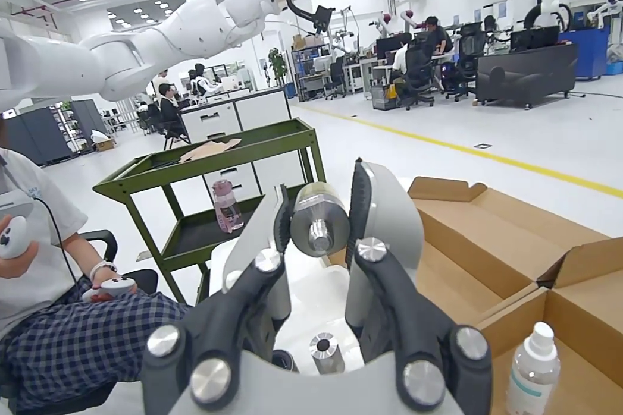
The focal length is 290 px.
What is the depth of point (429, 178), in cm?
63.0
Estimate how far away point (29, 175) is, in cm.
65.2
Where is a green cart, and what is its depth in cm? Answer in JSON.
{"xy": [221, 163], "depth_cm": 93.2}
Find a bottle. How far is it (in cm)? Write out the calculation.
Position in the image: (531, 374)
Opposite edges: (511, 369), (558, 379)
Size in the image = √((558 - 511)² + (379 - 369)²) = 48 px
Physical size ≈ 3.9 cm
Distance = focal length × physical size / size in the image = 290 × 3.9 / 48 = 23.6 cm
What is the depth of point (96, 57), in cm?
50.0
